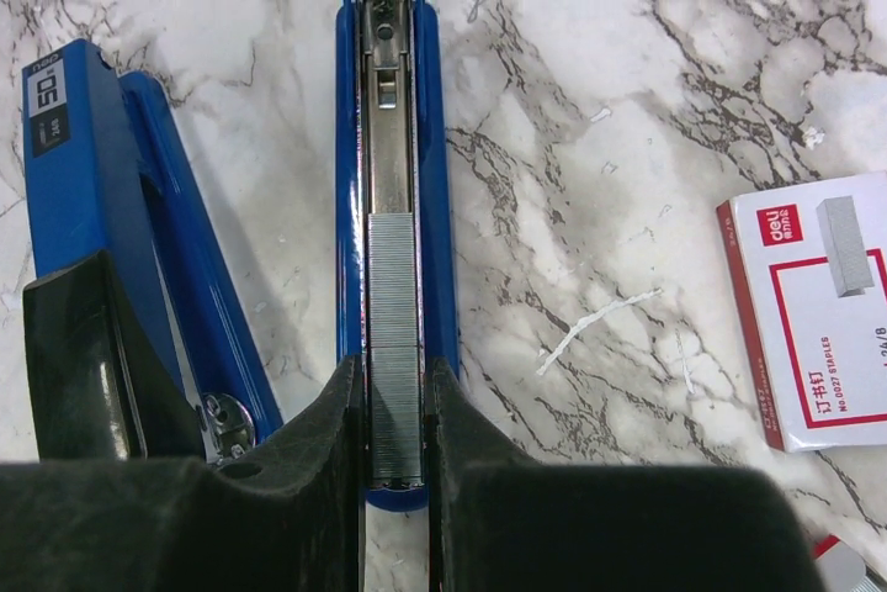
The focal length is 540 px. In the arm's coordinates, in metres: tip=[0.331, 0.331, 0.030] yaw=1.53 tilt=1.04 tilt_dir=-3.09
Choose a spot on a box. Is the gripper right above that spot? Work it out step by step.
Box: at (845, 370)
Going straight down, the gripper lands at: (415, 369)
Gap right in the image ~ 0.113 m
Gap up in the image ~ -0.002 m
Image right, in the arm's axes = (cos(yaw), sin(yaw)) = (cos(1.53), sin(1.53)) = (0.041, 0.999)
Image up, in the arm's axes = (-sin(yaw), cos(yaw)) = (-0.999, 0.041)
Move = gap right * image right + gap up * image up = 0.113 * (0.041, 0.999) + (-0.002) * (-0.999, 0.041) = (0.007, 0.113) m
New position = tip + move = (0.331, 0.331) + (0.007, 0.113) = (0.338, 0.444) m
Distance to move = sqrt(0.007**2 + 0.113**2) = 0.113 m
Lined up (within 0.02 m)? 0.113 >= 0.02, so no
